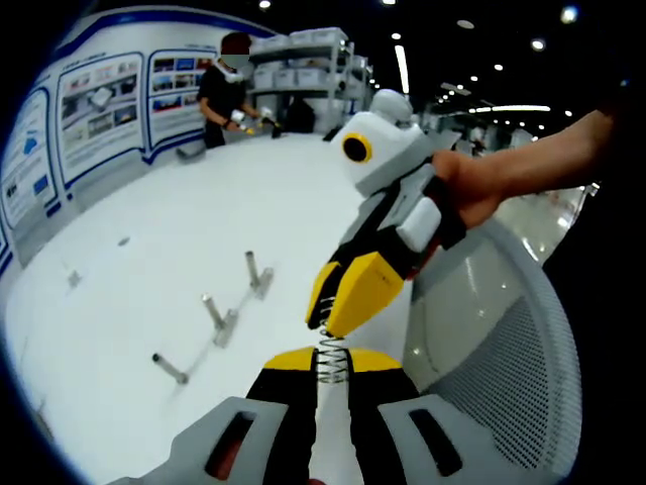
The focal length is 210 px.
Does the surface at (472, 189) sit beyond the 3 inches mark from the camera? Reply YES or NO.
YES
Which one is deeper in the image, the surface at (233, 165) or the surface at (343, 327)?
surface at (233, 165)
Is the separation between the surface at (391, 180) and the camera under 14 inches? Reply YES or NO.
YES
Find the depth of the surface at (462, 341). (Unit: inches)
8.6
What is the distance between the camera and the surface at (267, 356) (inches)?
8.3
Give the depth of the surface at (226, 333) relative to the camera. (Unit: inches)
8.9
